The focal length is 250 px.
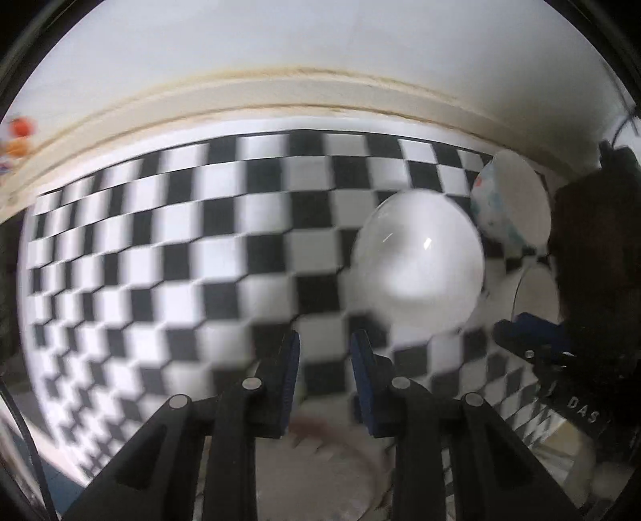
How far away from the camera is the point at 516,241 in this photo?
20.7cm

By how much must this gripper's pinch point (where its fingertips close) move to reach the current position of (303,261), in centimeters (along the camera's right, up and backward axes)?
(-1.6, 4.4, -8.2)

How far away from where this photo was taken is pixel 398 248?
0.211 metres

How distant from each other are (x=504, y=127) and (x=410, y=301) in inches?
12.22

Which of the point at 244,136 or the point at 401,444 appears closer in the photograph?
the point at 401,444

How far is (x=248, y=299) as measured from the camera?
0.200 metres

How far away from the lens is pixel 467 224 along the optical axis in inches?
7.41

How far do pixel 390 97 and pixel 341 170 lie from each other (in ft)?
0.379

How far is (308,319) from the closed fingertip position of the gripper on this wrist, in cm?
7.9

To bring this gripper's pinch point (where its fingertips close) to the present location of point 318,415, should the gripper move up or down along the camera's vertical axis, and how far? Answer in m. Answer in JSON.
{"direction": "down", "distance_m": 0.099}

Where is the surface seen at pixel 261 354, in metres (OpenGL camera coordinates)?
(-0.052, -0.071, -0.198)

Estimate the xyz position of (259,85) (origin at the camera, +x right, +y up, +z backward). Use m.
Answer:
(-0.065, 0.191, -0.194)

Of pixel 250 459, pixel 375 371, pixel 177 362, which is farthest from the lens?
pixel 177 362

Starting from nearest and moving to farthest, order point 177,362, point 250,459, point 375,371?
point 250,459
point 375,371
point 177,362

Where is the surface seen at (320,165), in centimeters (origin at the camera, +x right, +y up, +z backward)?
(-0.2, 10.2, -22.2)

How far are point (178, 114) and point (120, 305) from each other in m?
0.210

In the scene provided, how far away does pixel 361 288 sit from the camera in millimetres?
216

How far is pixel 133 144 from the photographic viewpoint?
0.187 m

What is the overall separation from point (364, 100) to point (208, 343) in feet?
0.972

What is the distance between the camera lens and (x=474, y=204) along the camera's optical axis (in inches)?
9.56

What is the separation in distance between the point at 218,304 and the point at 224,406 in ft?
0.476

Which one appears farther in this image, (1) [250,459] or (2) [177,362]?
(2) [177,362]

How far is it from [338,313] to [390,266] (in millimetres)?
62

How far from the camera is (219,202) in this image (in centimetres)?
20.2

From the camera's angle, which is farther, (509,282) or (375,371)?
(509,282)

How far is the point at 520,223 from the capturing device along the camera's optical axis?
0.632 ft

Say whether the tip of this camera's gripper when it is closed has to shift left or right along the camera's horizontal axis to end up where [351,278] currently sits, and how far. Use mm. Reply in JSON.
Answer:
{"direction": "right", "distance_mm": 26}
